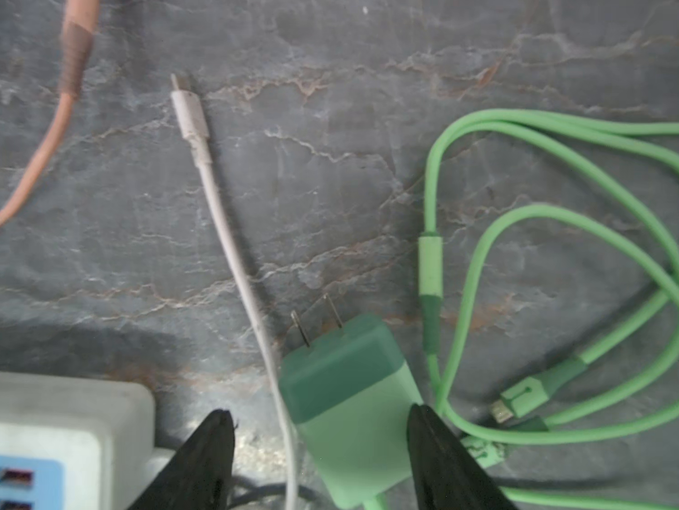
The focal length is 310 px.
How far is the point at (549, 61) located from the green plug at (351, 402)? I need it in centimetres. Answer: 13.9 cm
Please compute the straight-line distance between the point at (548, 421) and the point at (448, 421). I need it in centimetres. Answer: 3.8 cm
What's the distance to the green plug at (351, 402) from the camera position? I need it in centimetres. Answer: 10.0 cm
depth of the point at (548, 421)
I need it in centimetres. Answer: 12.7 cm
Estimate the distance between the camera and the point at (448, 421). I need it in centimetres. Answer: 12.7 cm
